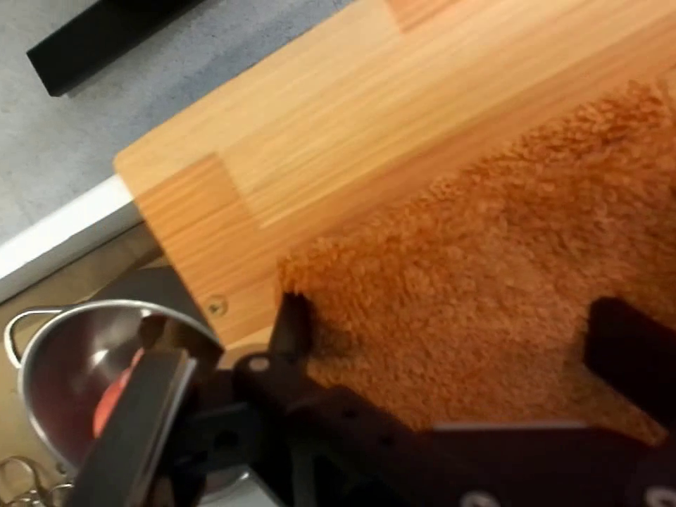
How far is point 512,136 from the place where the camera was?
0.486 feet

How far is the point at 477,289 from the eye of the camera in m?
0.149

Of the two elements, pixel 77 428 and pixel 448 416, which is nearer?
pixel 448 416

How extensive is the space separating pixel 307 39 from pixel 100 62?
2.334ft

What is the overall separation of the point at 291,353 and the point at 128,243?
18.9 cm

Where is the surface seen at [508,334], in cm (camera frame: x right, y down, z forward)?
(5.0, 2.4, 14.9)

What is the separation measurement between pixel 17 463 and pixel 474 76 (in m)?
0.374

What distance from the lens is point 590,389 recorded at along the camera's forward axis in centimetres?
14.6

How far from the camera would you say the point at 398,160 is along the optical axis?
0.159 meters

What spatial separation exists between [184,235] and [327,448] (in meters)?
0.115

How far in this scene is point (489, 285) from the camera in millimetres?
148

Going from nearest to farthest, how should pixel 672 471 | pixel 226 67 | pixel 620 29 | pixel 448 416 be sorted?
pixel 672 471 → pixel 620 29 → pixel 448 416 → pixel 226 67

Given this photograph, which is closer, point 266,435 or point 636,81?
point 266,435

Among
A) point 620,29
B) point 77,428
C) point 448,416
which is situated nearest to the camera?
point 620,29

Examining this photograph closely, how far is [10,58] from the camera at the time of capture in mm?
816

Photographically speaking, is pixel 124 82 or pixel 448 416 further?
pixel 124 82

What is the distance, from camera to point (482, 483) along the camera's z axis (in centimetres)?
7.1

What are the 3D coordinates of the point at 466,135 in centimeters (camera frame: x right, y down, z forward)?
(3.8, -3.5, 15.2)

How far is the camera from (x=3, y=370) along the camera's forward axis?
32.9 centimetres

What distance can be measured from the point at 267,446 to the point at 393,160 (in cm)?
9.0

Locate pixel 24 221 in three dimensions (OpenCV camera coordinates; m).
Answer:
(-0.516, -0.053, 0.880)

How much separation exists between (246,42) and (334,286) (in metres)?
0.660

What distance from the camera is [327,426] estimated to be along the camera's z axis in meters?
0.087
